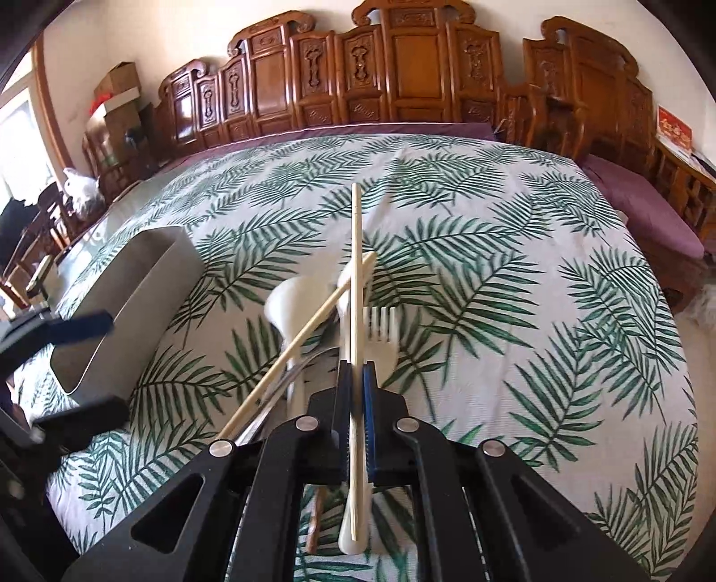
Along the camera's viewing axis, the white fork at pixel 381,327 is 6.9 inches out.
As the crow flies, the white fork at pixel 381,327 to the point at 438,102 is 44.1 inches.
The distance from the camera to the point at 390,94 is 35.6 inches.
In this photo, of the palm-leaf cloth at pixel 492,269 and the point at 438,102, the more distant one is the point at 438,102.
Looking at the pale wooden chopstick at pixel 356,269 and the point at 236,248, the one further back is the point at 236,248.
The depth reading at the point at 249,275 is 9.9 inches.
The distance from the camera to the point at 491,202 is 11.2 inches.
